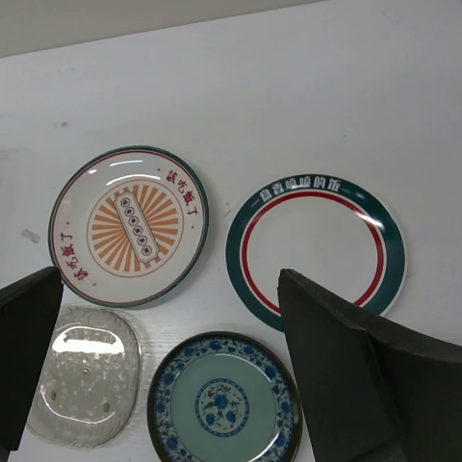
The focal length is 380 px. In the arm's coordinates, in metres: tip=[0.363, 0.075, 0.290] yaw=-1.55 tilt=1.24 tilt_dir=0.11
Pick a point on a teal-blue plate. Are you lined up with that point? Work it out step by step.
Teal-blue plate: at (224, 403)
Where the gripper would land if it went straight down: (240, 332)
Gap right in the image ≈ -0.019 m
Gap up in the image ≈ -0.068 m
Image right, in the arm's axes = (cos(yaw), sin(yaw)) = (cos(-1.55), sin(-1.55)) = (0.021, -1.000)
Image up, in the arm's axes = (-sin(yaw), cos(yaw)) = (1.000, 0.021)
Move = gap right × image right + gap up × image up = -0.019 × (0.021, -1.000) + (-0.068) × (1.000, 0.021) = (-0.068, 0.018) m
Goal = tip + move = (0.363, 0.075) + (-0.068, 0.018) = (0.295, 0.093) m
Distance to move = √((-0.068)² + 0.018²) = 0.070 m
Lined up (within 0.02 m)? 0.070 ≥ 0.02, so no
